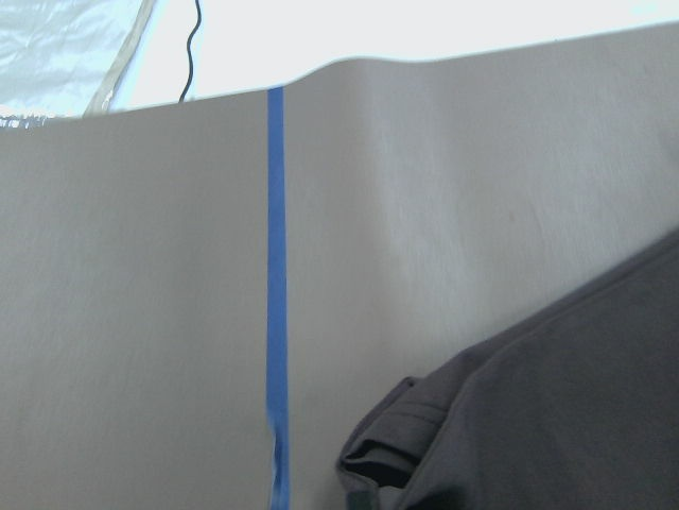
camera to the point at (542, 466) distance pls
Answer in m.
0.194m
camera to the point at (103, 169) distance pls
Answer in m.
0.304m
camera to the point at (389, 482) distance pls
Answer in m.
0.197m
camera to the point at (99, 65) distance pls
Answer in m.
0.492m
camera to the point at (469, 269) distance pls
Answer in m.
0.240m
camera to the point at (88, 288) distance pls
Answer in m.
0.266m
